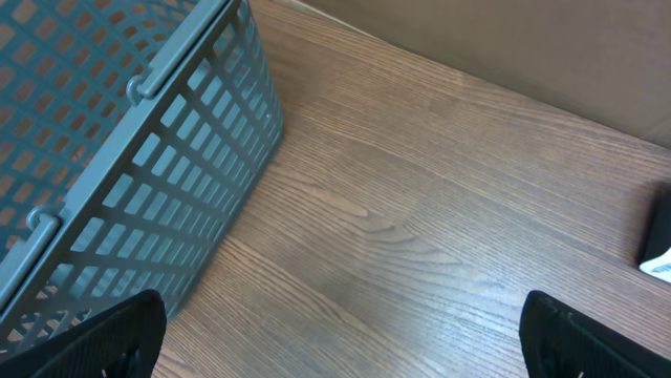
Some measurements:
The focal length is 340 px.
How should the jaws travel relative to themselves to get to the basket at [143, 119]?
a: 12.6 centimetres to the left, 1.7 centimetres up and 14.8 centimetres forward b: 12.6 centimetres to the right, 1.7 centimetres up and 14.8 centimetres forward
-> a
